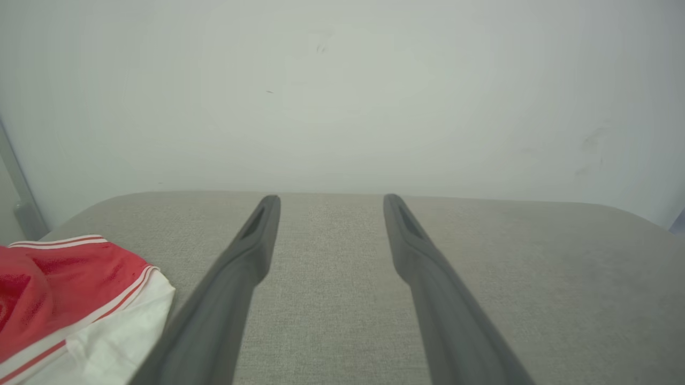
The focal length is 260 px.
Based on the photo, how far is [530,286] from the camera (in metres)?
0.297

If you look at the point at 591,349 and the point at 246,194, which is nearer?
the point at 591,349

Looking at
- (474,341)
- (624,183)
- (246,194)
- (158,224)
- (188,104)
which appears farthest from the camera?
(624,183)

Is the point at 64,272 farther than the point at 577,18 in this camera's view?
No

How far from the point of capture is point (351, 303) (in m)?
0.261

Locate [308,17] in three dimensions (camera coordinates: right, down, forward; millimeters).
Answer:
(-62, -328, 514)

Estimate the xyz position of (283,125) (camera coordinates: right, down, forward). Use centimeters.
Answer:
(-12.8, -13.1, 59.7)

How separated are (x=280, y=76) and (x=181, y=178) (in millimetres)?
343

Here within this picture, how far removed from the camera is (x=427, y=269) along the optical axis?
6.9cm

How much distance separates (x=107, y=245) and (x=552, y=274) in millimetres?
531

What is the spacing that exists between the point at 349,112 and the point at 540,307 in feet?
1.572

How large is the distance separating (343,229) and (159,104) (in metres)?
0.493

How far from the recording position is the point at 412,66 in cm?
56.6

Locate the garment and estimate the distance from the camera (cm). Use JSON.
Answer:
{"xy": [65, 299], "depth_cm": 20.9}

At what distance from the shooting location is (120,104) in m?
0.549

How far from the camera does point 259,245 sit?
8.0 cm

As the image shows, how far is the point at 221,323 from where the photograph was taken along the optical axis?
0.060 meters

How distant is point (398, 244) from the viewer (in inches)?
3.33
